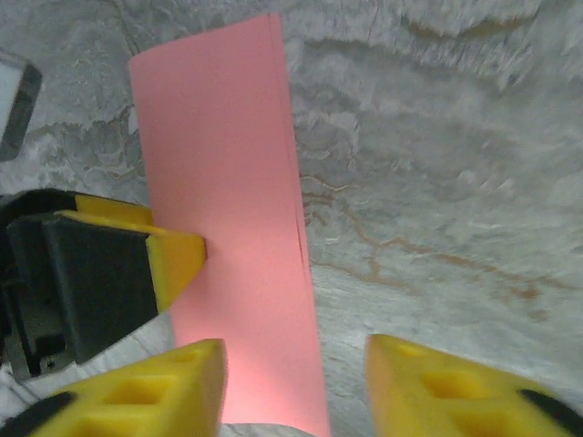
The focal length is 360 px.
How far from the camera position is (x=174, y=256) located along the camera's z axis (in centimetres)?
15.8

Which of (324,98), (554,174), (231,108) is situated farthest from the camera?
(231,108)

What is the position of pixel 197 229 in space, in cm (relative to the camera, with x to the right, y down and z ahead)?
(-5.1, 0.6, 19.0)

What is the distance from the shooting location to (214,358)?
82 millimetres

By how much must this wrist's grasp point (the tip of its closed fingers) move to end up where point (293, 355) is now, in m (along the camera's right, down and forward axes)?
(-0.001, 0.029, 0.075)

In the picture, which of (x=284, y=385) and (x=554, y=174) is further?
(x=284, y=385)

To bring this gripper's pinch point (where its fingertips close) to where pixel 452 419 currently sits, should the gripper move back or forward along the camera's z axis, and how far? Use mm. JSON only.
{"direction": "back", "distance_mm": 36}

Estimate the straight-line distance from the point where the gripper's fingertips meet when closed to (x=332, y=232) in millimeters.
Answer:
66

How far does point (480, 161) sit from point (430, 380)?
0.236 feet

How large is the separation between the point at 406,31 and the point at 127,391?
0.434ft

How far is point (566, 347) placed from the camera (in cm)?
10.3

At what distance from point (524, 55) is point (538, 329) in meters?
0.08

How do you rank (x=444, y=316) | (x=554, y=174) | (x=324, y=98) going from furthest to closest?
1. (x=324, y=98)
2. (x=444, y=316)
3. (x=554, y=174)

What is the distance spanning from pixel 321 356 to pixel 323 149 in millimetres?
93

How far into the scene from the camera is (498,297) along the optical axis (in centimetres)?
11.3

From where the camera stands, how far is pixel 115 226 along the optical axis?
146 millimetres

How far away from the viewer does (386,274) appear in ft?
0.45

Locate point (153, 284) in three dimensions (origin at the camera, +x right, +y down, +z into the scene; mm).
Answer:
(-59, 28, 149)

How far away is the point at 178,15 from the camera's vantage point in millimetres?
197

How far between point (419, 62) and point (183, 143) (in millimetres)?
123

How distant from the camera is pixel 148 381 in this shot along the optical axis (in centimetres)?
7.2

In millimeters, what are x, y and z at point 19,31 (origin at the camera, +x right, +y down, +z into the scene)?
(-282, -194, 365)

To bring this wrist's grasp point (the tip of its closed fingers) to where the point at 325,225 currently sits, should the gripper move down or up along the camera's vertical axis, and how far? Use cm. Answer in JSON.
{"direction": "up", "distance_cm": 3.3}

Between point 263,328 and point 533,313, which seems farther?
point 263,328

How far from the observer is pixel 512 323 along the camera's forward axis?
11.1 centimetres

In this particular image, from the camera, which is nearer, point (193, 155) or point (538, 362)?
point (538, 362)

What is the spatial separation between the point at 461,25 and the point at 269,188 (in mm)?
95
